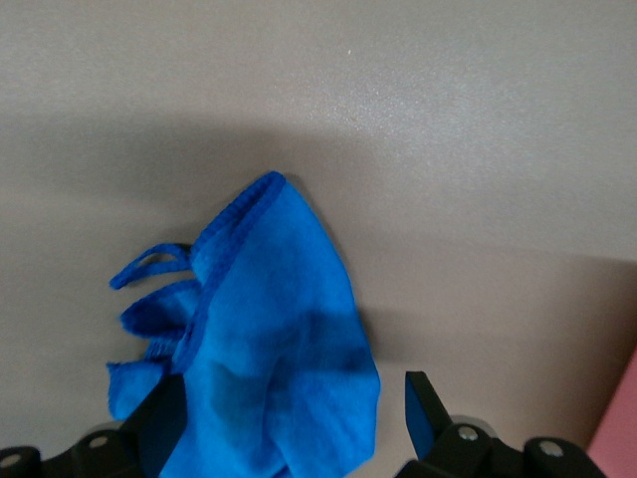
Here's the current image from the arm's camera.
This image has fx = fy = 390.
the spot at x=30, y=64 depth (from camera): 16.2 centimeters
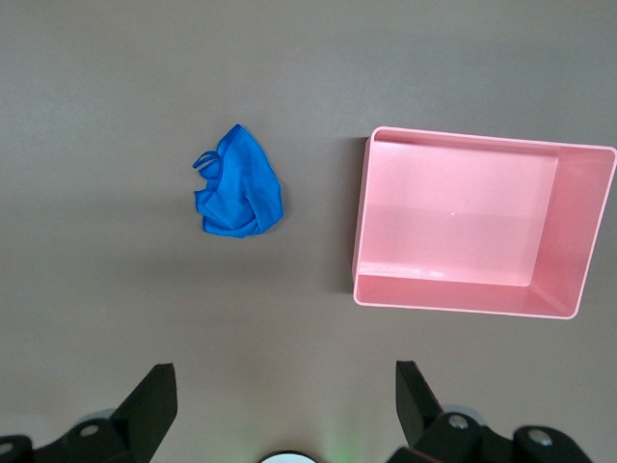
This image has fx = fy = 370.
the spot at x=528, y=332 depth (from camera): 64.6 centimeters
